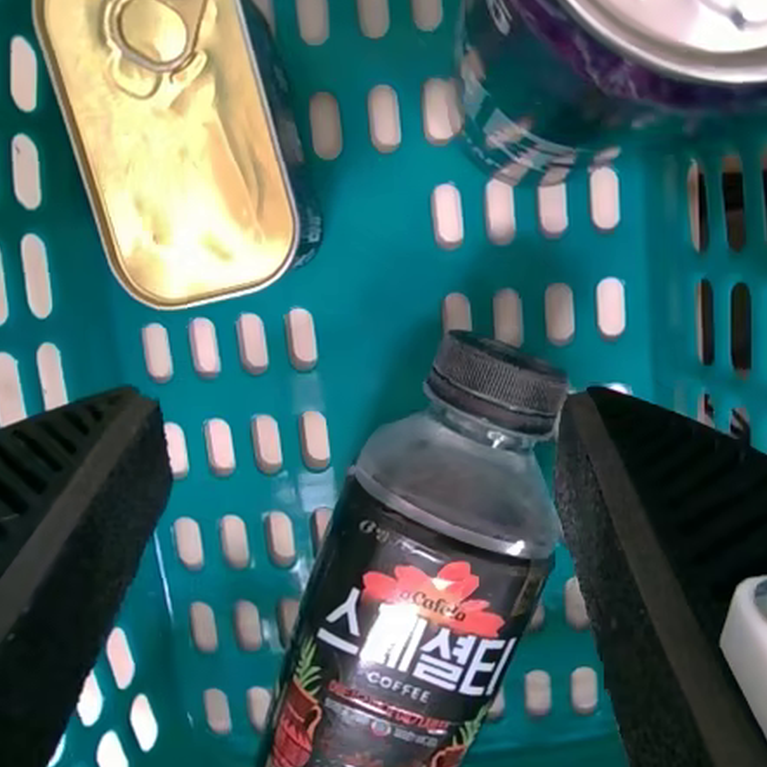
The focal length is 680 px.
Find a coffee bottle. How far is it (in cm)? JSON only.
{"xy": [420, 608], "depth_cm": 18.2}
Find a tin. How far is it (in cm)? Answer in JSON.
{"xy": [176, 131], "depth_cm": 18.4}
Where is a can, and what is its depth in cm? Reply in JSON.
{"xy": [757, 0], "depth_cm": 8.0}
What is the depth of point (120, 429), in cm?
10.5
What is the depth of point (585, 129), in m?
0.112
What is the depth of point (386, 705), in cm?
18.8
